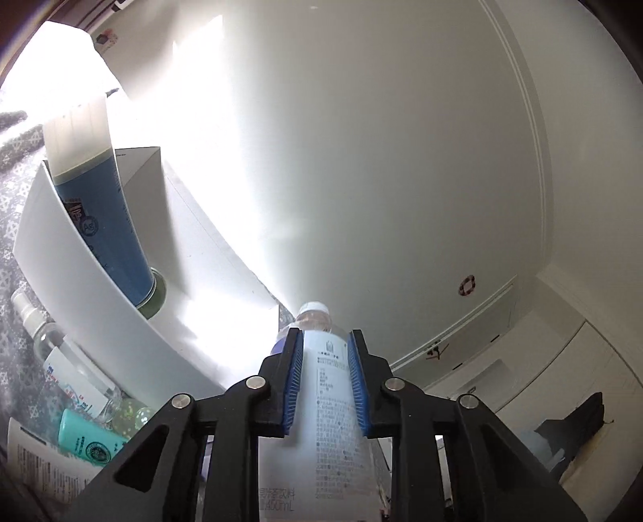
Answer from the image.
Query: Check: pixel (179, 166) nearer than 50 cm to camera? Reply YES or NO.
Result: NO
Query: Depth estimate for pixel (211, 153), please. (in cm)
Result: ~98.4 cm
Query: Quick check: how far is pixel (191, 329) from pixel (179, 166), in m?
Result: ~0.950 m
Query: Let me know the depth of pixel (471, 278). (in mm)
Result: ~1657 mm
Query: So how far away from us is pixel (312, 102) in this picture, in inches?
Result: ~37.0 in
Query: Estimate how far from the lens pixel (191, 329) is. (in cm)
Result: ~36.3 cm
